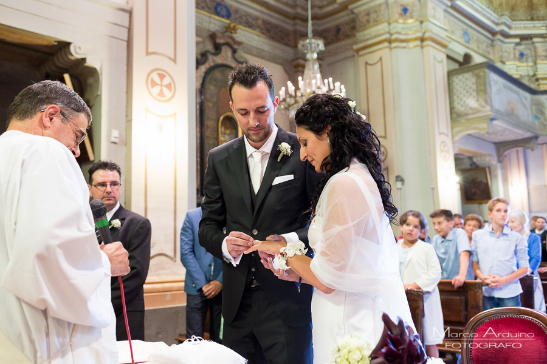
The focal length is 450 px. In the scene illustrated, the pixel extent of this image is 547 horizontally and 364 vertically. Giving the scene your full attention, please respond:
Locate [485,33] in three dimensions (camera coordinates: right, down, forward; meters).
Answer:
(6.17, -4.34, 12.95)

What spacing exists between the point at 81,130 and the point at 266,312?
1.07m

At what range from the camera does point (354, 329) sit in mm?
1754

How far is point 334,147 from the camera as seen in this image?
6.24 feet

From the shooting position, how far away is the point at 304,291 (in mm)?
2035

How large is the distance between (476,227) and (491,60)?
8351 mm

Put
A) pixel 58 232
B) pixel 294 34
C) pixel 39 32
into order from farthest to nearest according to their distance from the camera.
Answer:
pixel 294 34
pixel 39 32
pixel 58 232

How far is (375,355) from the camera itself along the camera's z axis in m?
0.95

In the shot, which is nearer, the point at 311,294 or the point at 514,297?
the point at 311,294

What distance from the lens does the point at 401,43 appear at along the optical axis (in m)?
10.1

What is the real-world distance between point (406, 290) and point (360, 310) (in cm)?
189

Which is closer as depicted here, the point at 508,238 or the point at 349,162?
the point at 349,162

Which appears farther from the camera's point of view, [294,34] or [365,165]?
[294,34]

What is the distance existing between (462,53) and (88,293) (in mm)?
12462

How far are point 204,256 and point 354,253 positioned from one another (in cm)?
277

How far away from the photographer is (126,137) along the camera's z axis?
201 inches

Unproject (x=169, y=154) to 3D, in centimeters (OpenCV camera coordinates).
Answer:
(-123, -33, 525)

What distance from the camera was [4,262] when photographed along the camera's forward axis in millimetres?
1311

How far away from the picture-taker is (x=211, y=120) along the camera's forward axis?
8953 millimetres

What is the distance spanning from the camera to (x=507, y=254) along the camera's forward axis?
5039 millimetres

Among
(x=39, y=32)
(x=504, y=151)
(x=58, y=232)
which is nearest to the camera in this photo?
(x=58, y=232)

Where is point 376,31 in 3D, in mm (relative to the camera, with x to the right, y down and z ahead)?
(2353, -3436, 10180)

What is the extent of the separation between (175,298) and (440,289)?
9.19 ft
